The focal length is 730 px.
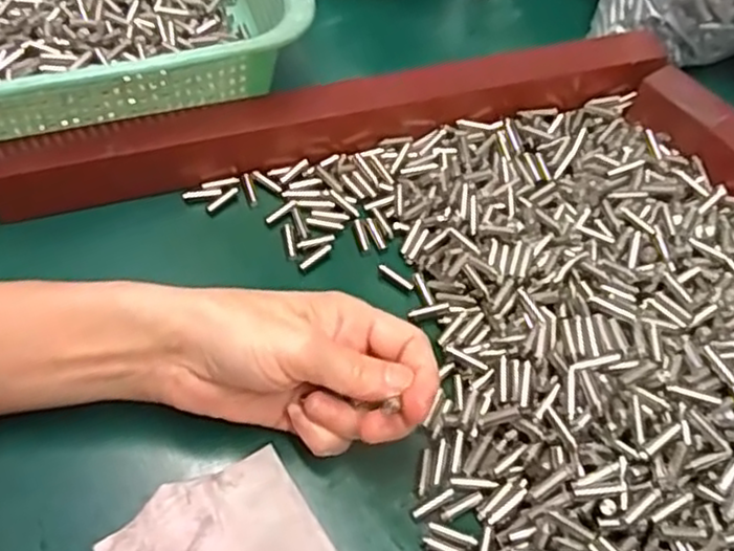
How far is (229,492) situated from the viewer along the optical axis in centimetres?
31.9

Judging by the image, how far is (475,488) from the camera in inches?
12.99

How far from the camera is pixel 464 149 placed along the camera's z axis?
428mm

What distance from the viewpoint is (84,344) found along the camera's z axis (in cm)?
29.7

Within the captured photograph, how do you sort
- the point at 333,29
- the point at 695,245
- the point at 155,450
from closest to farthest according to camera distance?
the point at 155,450 → the point at 695,245 → the point at 333,29

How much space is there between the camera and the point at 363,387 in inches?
11.80

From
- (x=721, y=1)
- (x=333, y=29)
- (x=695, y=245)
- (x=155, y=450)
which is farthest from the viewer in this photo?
(x=333, y=29)

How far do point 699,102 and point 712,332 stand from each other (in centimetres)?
15.2

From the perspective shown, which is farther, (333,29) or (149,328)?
(333,29)

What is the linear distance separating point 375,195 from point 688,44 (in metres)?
0.232

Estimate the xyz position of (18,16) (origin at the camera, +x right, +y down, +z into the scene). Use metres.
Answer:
(-0.221, -0.164, 0.438)

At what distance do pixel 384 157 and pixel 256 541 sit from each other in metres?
0.220

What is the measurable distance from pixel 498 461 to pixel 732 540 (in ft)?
0.299

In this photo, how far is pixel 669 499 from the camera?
0.304m

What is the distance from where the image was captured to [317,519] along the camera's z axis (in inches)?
12.58

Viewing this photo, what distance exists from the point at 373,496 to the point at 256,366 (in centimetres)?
8.6

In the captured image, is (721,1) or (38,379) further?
(721,1)

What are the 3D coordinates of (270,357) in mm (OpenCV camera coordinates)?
(-39, 32, 288)

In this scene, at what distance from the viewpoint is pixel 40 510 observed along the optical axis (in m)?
0.312

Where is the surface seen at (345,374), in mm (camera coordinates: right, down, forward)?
(-9, 39, 295)

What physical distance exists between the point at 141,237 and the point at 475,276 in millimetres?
184

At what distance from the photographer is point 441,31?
534 mm

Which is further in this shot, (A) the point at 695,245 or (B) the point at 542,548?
(A) the point at 695,245
